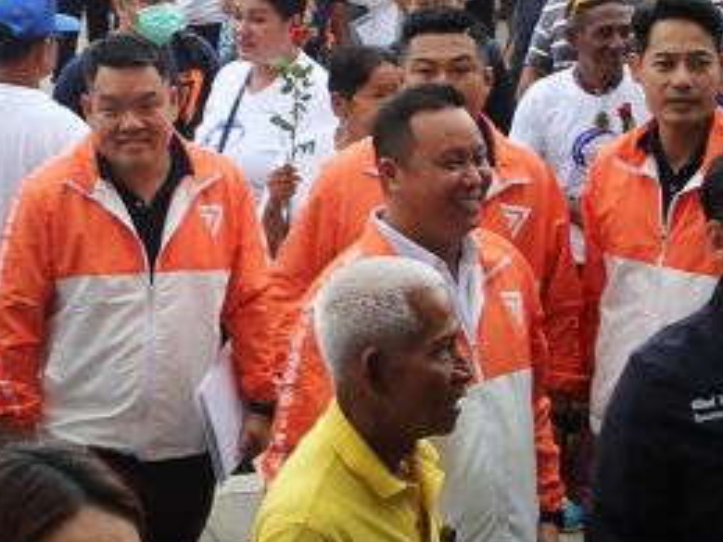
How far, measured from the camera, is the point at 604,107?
289 inches

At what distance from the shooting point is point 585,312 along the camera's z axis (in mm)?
5919

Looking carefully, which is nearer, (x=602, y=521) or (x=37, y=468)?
(x=37, y=468)

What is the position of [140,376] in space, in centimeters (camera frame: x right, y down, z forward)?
(-55, 26, 547)

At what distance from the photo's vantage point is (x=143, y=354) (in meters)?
5.48

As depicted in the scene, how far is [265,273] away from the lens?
5644 mm

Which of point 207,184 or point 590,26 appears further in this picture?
point 590,26

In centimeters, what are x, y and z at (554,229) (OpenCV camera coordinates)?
(49, -11, 572)

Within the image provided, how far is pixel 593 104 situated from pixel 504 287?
8.58 feet

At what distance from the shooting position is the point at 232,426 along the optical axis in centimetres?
548

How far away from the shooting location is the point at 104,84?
5418 mm

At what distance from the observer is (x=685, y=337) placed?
4268 mm

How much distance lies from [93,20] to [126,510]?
450 inches

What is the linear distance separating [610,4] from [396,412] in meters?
3.66

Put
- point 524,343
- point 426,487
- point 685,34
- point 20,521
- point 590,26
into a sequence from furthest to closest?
1. point 590,26
2. point 685,34
3. point 524,343
4. point 426,487
5. point 20,521

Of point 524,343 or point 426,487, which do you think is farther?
point 524,343

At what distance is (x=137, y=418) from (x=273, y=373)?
36 cm

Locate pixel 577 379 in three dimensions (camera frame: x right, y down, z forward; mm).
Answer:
(560, 282, 5853)

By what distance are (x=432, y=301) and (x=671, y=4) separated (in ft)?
7.65

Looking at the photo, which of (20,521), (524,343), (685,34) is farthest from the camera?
(685,34)

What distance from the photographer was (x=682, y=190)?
18.7 ft

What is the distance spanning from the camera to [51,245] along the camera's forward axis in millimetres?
5458

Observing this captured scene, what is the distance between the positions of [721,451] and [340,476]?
0.86 meters
